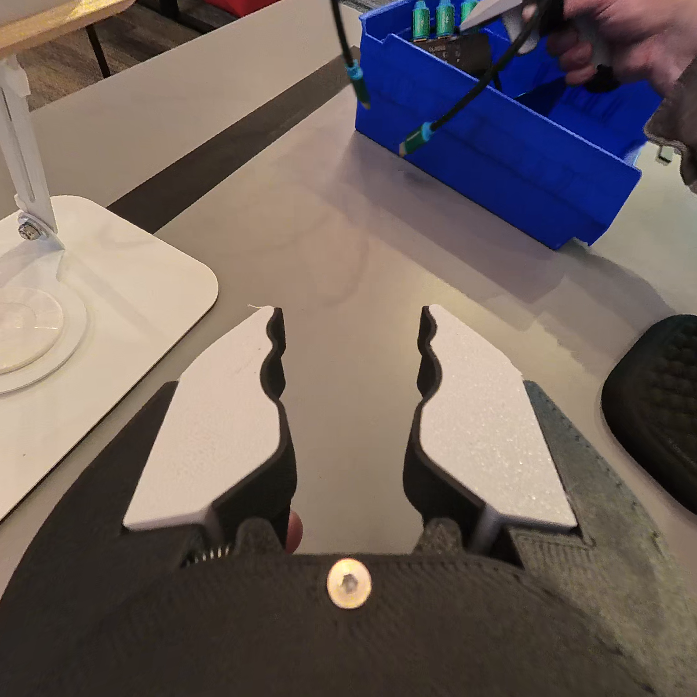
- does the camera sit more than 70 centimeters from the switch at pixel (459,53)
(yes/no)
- no
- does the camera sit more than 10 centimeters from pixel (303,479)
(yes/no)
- yes
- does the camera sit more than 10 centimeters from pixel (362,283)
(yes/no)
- yes
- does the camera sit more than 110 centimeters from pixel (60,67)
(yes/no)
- yes
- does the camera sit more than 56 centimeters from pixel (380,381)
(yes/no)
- no
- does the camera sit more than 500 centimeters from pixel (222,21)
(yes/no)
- no
